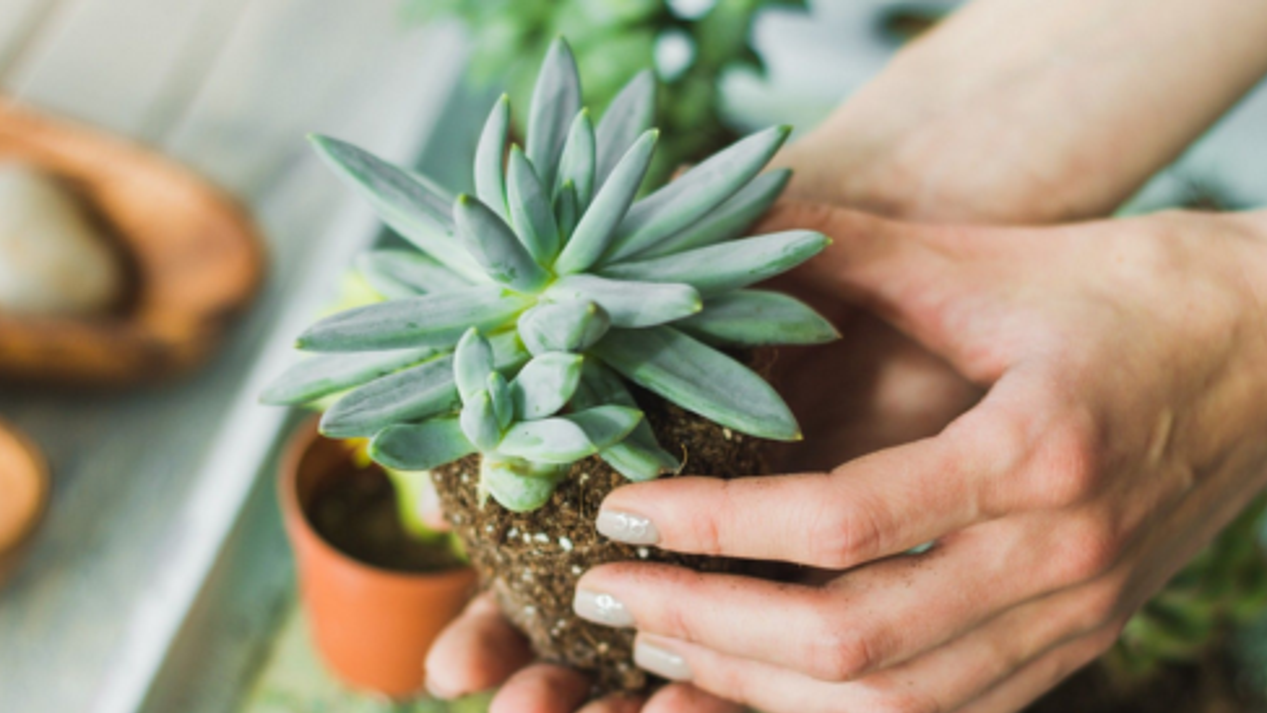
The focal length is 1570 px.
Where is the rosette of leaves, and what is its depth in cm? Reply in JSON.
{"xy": [558, 297], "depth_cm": 30.8}
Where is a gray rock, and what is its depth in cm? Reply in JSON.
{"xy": [32, 245], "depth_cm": 56.1}
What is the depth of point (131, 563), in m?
0.543
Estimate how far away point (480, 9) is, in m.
0.593
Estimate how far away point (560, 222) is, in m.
0.315
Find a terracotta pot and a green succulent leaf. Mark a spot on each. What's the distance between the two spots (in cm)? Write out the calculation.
Terracotta pot: pixel (357, 591), depth ≈ 45.4 cm
Green succulent leaf: pixel (414, 321), depth ≈ 30.4 cm
Offset across the image ≈ 8.0 cm
Depth offset = 45.4 - 30.4 = 15.0 cm
Straight-line distance = sqrt(offset across the image^2 + depth offset^2) = sqrt(8.0^2 + 15.0^2) = 17.0 cm
